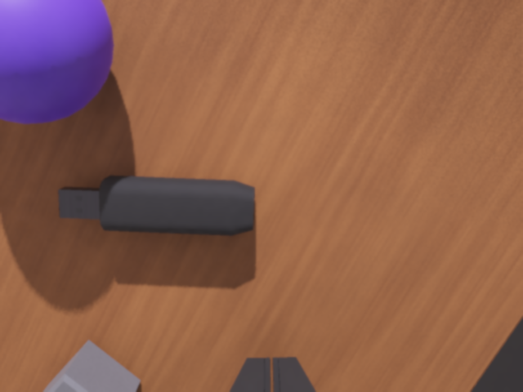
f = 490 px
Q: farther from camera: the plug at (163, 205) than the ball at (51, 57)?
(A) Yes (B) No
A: A
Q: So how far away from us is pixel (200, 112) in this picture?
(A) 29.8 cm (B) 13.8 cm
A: B
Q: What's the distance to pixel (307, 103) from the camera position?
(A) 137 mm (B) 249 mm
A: A
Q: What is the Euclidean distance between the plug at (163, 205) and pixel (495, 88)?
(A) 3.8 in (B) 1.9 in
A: A
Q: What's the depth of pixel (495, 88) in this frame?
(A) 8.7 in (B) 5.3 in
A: B
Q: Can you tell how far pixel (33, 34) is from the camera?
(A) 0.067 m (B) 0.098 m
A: B
